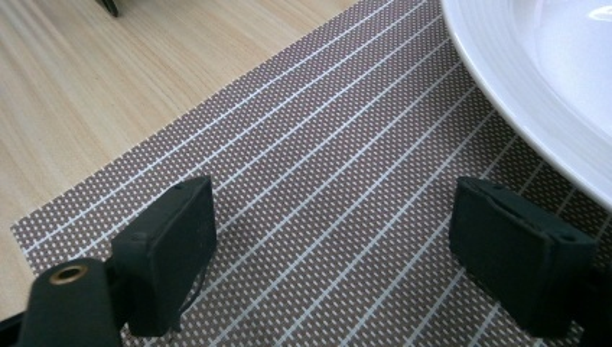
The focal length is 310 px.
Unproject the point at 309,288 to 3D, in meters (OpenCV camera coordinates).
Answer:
(0.001, 0.035, 0.095)

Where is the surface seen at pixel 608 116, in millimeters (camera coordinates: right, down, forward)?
(117, -22, 121)

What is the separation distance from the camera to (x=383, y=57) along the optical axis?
145mm

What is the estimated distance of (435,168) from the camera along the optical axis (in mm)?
116

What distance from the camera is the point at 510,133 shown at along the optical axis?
0.407ft

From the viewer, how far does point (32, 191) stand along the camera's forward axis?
0.368 ft

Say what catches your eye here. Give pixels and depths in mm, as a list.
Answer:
- striped placemat (311,195): 110 mm

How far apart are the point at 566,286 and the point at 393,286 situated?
45 millimetres

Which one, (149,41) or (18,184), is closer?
(18,184)

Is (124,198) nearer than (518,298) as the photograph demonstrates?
No

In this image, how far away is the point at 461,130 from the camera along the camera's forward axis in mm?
124

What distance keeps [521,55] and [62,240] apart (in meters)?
0.162

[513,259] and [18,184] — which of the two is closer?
[513,259]

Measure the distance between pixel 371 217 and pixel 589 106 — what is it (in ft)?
0.329

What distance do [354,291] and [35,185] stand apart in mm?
119

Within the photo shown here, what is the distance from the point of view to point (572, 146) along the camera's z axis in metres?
0.079

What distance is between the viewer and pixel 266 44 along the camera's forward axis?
151 millimetres

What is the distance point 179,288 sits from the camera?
6.8 cm
